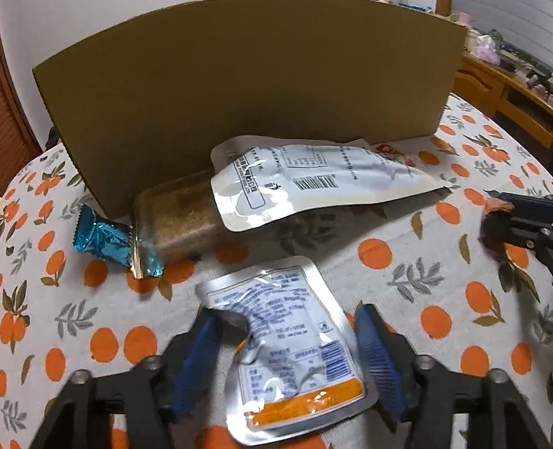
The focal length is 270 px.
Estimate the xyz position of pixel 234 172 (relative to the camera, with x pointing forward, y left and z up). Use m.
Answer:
(0.127, 0.021, 0.025)

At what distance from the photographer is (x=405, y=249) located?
0.472 ft

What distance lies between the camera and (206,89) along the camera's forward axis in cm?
12.9

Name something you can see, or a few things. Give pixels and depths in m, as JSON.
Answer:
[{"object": "silver pouch", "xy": [288, 343], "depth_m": 0.101}]

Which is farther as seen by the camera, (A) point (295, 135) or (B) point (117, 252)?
(A) point (295, 135)

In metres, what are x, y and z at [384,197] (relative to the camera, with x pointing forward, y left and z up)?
(0.148, -0.063, 0.017)

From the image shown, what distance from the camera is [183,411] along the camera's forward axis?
6.5cm

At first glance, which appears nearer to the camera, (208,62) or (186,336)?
(186,336)

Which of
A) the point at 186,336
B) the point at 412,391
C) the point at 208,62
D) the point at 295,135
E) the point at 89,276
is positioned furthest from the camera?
the point at 295,135

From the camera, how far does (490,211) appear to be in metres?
0.135

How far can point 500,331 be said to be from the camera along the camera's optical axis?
10.3cm

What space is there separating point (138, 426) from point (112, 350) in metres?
0.081

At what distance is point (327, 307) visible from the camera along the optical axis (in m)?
0.120

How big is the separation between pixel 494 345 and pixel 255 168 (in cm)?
16.2

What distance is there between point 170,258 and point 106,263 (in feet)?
0.173

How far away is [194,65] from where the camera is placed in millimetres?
116

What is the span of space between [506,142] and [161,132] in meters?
0.372

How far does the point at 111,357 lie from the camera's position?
0.348 feet
